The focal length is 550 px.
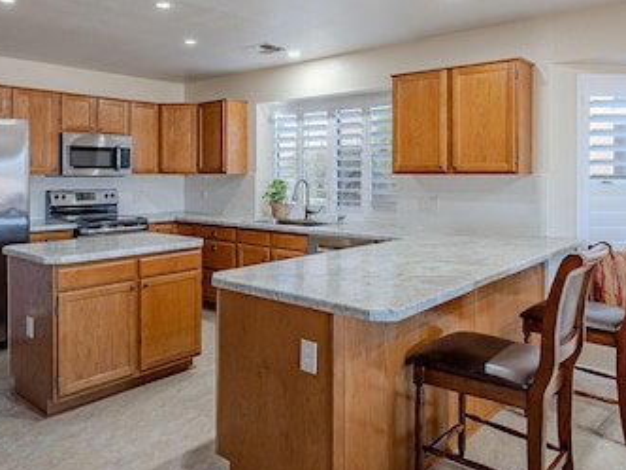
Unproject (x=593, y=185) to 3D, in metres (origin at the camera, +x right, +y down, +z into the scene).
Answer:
(2.00, -0.38, 4.29)

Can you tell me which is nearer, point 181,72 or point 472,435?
point 472,435

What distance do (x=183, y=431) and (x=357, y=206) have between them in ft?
9.94

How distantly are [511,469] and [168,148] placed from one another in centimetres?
459

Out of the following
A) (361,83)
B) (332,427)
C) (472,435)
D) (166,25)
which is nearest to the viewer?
(332,427)

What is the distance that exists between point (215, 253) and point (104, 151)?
5.14ft

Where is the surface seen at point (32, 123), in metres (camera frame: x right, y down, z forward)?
(-2.64, -1.04, 4.83)

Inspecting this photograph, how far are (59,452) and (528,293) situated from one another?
9.59ft

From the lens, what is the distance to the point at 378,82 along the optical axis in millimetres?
4964

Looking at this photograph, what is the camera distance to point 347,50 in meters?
5.01

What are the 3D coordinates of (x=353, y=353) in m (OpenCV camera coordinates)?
(0.14, 0.44, 2.17)

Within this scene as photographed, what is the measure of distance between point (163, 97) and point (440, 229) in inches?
146

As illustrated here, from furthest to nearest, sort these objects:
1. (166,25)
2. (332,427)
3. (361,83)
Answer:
(361,83)
(166,25)
(332,427)

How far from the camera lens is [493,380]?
2.26m

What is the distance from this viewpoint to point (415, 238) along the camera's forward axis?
406 centimetres

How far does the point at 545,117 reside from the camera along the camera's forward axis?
419 cm

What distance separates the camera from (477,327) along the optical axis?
314 centimetres

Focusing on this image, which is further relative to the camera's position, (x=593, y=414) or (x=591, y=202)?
(x=591, y=202)

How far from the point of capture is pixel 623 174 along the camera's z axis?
4.27 m

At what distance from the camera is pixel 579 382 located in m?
4.07

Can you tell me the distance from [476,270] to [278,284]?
1.00m

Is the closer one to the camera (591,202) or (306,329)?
(306,329)

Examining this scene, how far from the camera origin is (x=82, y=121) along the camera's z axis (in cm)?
525
